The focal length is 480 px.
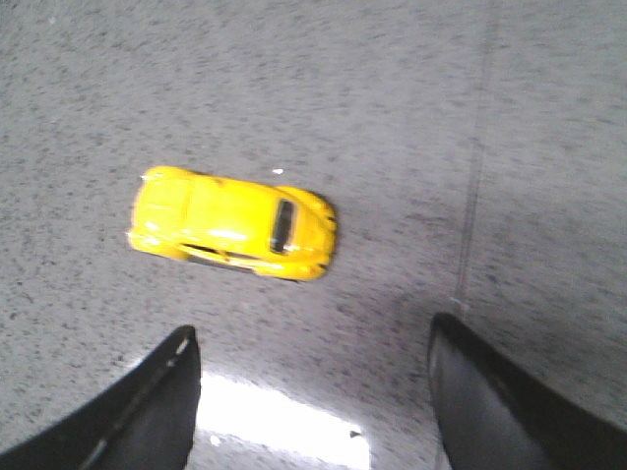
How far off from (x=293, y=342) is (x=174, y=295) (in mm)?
70

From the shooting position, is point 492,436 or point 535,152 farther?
point 535,152

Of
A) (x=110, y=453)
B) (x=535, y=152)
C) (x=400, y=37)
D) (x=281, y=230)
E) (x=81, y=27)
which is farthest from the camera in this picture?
(x=81, y=27)

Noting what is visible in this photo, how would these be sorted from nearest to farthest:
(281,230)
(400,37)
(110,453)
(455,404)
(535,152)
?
(110,453) → (455,404) → (281,230) → (535,152) → (400,37)

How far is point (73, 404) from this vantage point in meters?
0.257

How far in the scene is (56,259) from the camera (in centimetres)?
27.5

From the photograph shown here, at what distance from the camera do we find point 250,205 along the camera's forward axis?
231 millimetres

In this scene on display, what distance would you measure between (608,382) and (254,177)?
20.2 cm

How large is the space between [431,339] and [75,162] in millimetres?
251

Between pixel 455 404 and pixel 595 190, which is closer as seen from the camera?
pixel 455 404

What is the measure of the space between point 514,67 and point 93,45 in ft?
0.830

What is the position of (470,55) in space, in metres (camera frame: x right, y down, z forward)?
(0.088, -0.100, 0.271)

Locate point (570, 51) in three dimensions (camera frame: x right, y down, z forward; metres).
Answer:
(0.140, -0.100, 0.265)

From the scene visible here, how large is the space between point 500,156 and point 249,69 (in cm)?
15.1

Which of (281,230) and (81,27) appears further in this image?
(81,27)

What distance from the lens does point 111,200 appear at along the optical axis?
0.279m

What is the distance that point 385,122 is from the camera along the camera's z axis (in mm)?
269

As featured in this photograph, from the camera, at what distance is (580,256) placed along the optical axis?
24.1 cm

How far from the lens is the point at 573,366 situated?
0.231m

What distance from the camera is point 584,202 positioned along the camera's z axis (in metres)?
0.246

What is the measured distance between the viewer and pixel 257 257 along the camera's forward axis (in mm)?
232

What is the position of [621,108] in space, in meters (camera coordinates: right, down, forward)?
(0.160, -0.066, 0.254)

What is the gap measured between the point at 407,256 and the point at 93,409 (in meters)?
0.193
